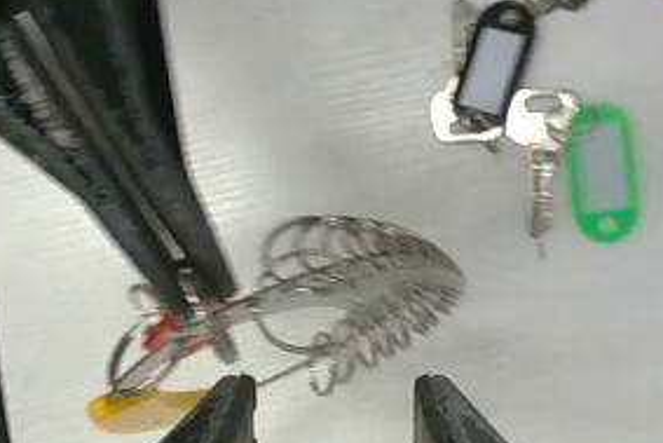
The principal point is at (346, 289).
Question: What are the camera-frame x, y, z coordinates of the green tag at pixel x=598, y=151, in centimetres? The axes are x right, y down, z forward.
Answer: [8.8, -4.8, 31.9]

